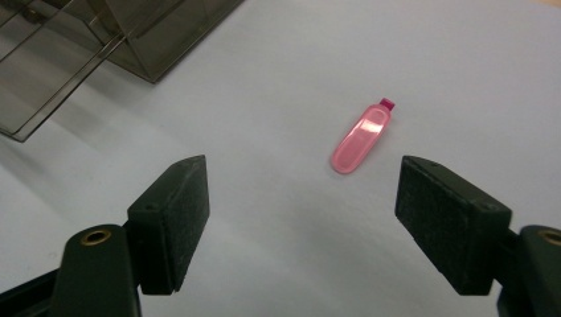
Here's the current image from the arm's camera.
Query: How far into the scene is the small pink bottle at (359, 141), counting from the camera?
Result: 6.4 in
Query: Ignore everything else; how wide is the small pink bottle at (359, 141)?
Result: 0.6 in
